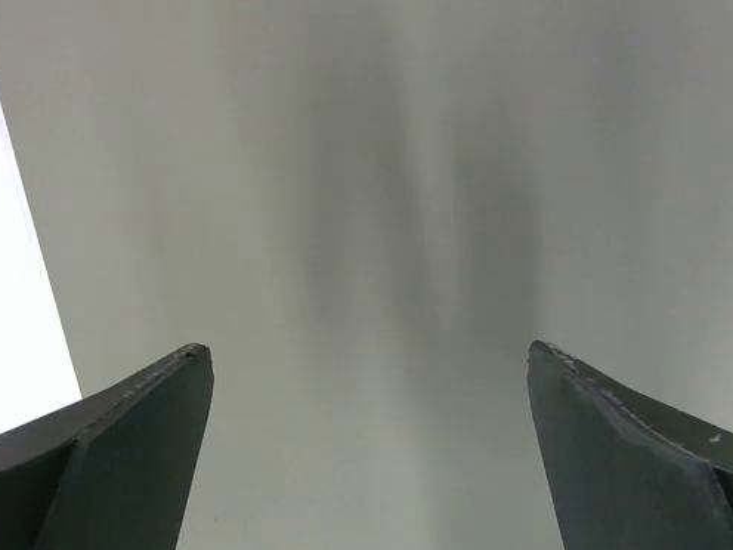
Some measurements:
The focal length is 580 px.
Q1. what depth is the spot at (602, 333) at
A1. 18.1 centimetres.

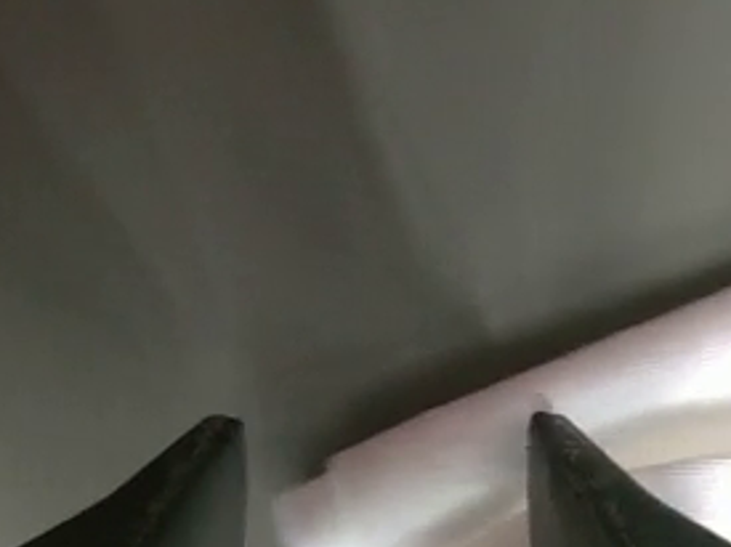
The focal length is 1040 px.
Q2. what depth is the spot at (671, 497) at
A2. 15.0 centimetres.

